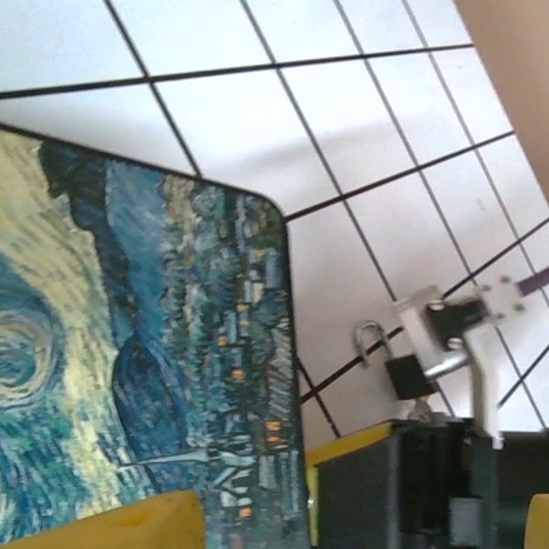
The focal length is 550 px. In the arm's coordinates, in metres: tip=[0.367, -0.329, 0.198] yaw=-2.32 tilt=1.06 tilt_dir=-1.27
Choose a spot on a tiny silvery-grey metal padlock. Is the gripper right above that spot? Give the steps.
Tiny silvery-grey metal padlock: at (393, 368)
Where the gripper would land: (144, 530)
Error right in the image ≈ 0.181 m
Error up in the image ≈ 0.106 m
Image right, in the arm's axes = (cos(yaw), sin(yaw)) = (cos(-2.32), sin(-2.32)) = (-0.681, -0.732)
Image up, in the arm's axes = (-sin(yaw), cos(yaw)) = (0.732, -0.681)
Move = error right × image right + error up × image up = 0.181 × (-0.681, -0.732) + 0.106 × (0.732, -0.681) = (-0.046, -0.205) m
Target = tip + move = (0.367, -0.329) + (-0.046, -0.205) = (0.321, -0.534) m
Distance to move = √((-0.046)² + (-0.205)²) = 0.210 m
Lined up (within 0.02 m)? 0.210 ≥ 0.02, so no
